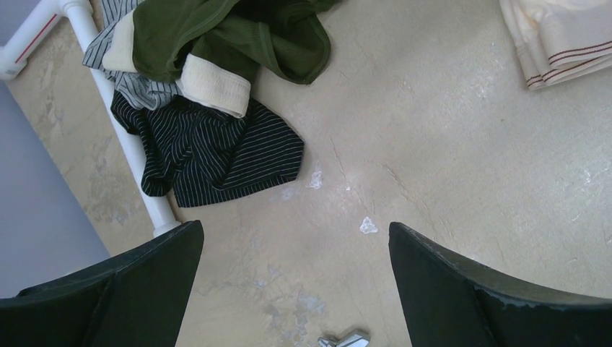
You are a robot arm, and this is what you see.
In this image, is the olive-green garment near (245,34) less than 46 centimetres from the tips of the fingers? Yes.
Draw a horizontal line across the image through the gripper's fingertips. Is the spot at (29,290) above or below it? Below.
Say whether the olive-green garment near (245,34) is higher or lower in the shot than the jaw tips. Higher.
